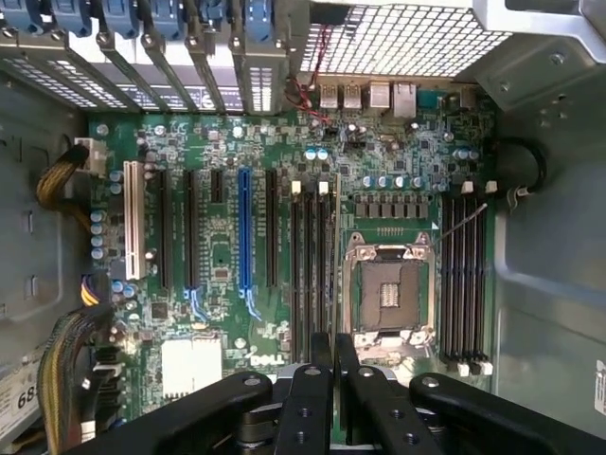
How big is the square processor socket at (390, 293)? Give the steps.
Physical size ≈ 5.5 cm
Opposite edges: (390, 262), (390, 329)
Size in pixels = 329 − 262 = 67 px
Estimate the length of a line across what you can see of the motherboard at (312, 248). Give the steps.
Physical size ≈ 31.8 cm
Opposite edges: (95, 268), (491, 233)
Size in pixels = √((491 − 95)² + (268 − 233)²) = 398 px
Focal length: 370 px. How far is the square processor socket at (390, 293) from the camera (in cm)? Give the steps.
Distance from the camera = focal length × physical size / size in pixels = 370 × 5.5 / 67 = 30.4 cm
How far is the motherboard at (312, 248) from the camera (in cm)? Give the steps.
Distance from the camera = focal length × physical size / size in pixels = 370 × 31.8 / 398 = 29.6 cm
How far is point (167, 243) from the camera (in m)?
0.281
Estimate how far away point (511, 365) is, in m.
0.293
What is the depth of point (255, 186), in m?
0.290
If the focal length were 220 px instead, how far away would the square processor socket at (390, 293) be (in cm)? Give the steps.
Distance from the camera = focal length × physical size / size in pixels = 220 × 5.5 / 67 = 18.1 cm
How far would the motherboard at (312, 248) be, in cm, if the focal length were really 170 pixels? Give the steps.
Distance from the camera = focal length × physical size / size in pixels = 170 × 31.8 / 398 = 13.6 cm
